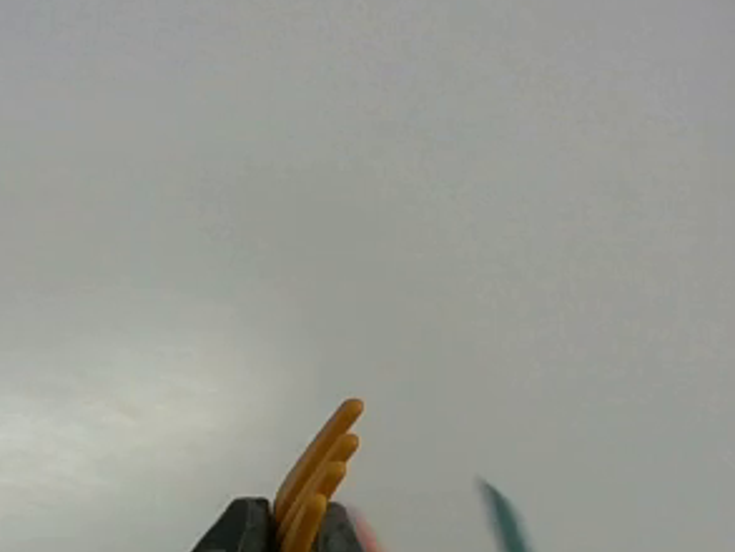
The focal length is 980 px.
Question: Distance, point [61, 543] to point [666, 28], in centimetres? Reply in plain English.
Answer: Measured point to point, point [61, 543] and point [666, 28] are 42.6 cm apart.

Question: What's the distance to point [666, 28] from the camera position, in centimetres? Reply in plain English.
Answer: The estimated depth of point [666, 28] from the camera is 56.3 cm.

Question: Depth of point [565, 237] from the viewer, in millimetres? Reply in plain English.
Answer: Relative to the camera, point [565, 237] sits at a depth of 483 mm.

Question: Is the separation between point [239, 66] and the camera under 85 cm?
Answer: yes

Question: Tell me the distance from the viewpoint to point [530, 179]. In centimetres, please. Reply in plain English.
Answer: From where the picture was taken, point [530, 179] is about 47.6 cm away.

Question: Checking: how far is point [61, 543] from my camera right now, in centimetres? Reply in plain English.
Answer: Measured from the camera, point [61, 543] is 31.0 cm away.

